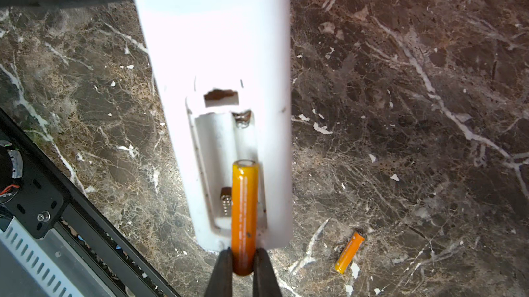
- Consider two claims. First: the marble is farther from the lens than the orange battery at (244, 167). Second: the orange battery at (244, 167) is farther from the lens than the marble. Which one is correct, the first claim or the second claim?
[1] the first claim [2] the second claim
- 1
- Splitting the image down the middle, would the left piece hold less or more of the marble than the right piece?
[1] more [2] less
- 2
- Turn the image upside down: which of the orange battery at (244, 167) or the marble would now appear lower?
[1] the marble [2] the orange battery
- 1
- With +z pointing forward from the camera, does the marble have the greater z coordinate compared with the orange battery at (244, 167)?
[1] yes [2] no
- 1
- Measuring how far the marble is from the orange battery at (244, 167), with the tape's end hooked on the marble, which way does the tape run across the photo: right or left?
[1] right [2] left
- 2
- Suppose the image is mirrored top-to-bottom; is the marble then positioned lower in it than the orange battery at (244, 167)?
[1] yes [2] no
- 1
